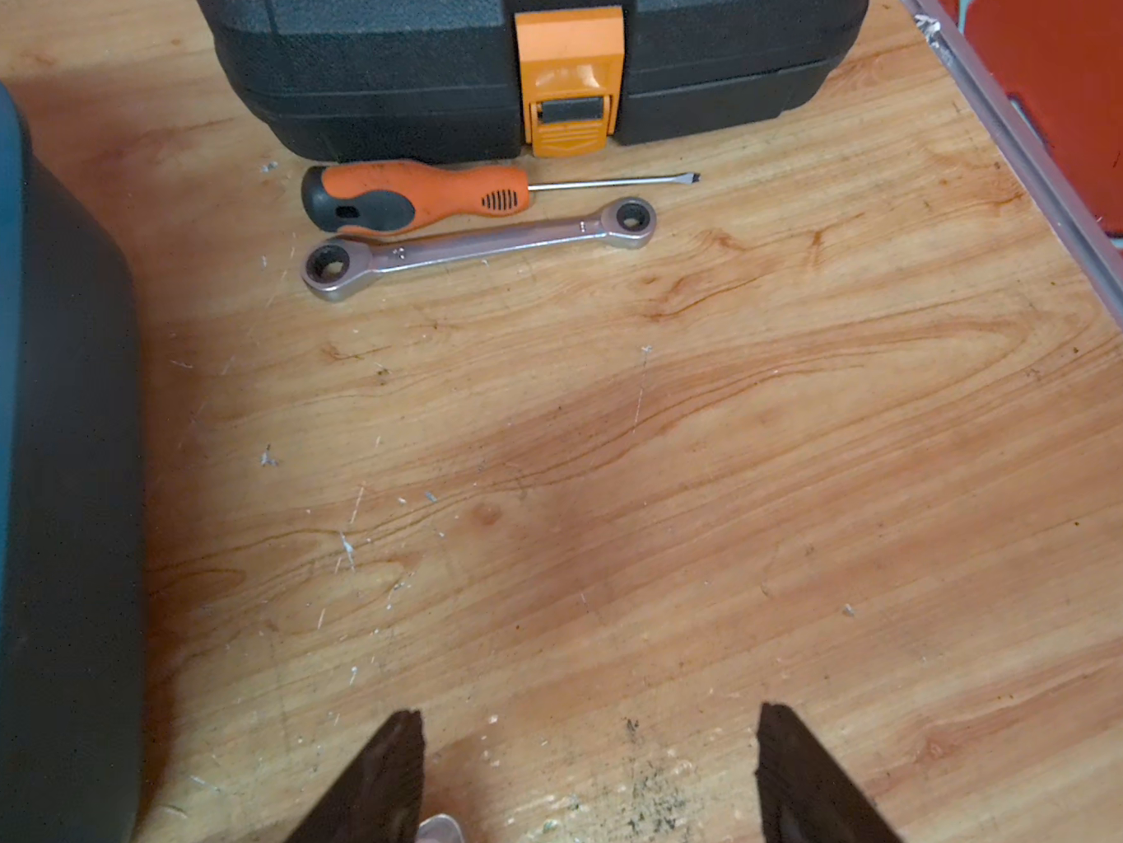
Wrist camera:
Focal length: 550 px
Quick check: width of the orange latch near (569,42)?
The estimated width of the orange latch near (569,42) is 0.036 meters.
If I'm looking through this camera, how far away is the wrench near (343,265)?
The depth of the wrench near (343,265) is 0.214 meters.
